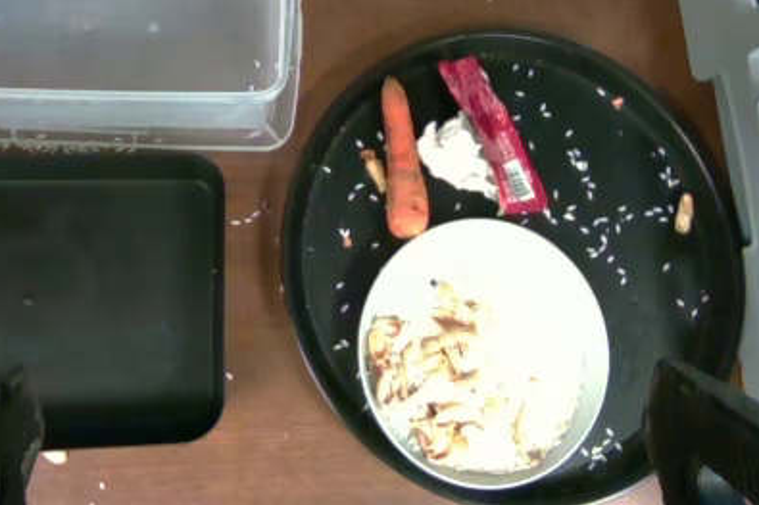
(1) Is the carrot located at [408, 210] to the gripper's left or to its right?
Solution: Right
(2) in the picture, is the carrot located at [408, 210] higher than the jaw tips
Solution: Yes
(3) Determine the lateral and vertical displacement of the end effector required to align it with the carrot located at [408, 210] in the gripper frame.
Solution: Right by 0.044 m, down by 0.149 m
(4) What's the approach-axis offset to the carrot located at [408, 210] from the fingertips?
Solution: 0.323 m
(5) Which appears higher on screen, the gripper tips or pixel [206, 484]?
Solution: The gripper tips
